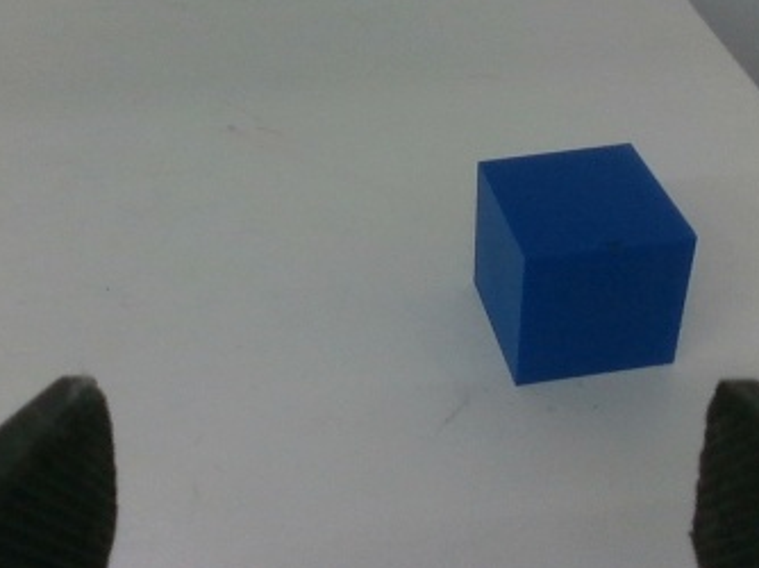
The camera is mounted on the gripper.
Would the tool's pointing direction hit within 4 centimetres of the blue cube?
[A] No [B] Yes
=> [A] No
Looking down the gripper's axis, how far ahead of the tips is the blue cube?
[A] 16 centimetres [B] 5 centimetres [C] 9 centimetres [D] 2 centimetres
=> [A] 16 centimetres
